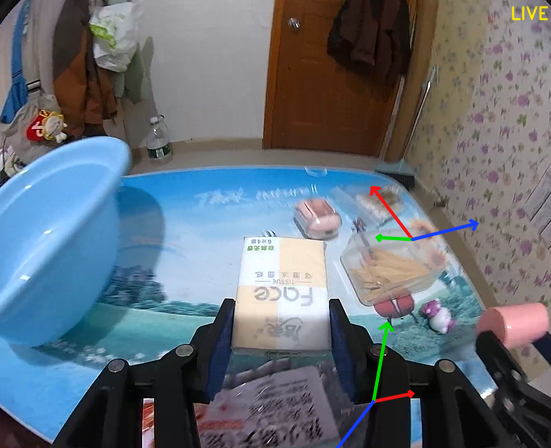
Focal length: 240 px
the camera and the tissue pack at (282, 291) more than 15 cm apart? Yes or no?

No.

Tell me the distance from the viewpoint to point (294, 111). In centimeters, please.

142.6 cm.

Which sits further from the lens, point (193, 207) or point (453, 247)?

Point (453, 247).

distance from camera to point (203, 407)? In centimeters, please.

11.2 cm.

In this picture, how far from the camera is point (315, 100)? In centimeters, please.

137.1 cm.

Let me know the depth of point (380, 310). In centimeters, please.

17.9 cm.

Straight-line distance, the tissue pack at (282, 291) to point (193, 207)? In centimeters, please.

19.0 cm.

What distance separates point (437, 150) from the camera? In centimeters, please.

123.2 cm.

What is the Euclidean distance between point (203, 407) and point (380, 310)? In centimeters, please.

15.8 cm.

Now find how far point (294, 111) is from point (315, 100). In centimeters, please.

15.7 cm.

